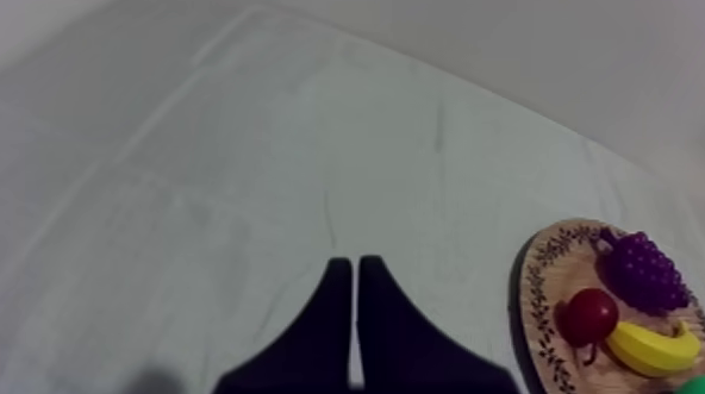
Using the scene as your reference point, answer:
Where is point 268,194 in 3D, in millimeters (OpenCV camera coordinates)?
(-72, -2, 392)

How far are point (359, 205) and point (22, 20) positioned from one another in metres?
0.452

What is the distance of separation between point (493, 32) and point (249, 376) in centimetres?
63.7

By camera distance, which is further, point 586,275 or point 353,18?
point 353,18

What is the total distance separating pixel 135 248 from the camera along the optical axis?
31.9 centimetres

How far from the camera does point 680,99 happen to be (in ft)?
1.906

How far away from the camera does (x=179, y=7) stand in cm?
59.1

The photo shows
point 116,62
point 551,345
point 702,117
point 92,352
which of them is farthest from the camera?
point 702,117

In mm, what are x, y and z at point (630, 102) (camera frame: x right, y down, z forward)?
(431, -144, 608)

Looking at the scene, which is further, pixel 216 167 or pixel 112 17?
pixel 112 17

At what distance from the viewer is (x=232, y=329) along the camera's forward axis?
29.8cm

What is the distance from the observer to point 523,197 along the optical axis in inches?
19.34

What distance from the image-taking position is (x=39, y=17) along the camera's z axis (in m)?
0.438

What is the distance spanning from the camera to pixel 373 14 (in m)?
0.634

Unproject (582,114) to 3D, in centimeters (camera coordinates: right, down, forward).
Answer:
(35.6, -12.6, 64.0)

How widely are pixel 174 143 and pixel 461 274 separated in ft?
0.937

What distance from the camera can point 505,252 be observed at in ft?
1.369

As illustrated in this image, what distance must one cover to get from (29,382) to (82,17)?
49.0cm

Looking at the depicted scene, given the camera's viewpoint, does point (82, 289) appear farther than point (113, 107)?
No

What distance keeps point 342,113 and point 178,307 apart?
290 mm

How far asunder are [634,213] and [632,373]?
29.3 centimetres

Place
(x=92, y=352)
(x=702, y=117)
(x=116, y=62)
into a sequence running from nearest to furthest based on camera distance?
(x=92, y=352) → (x=116, y=62) → (x=702, y=117)

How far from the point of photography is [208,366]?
0.894ft
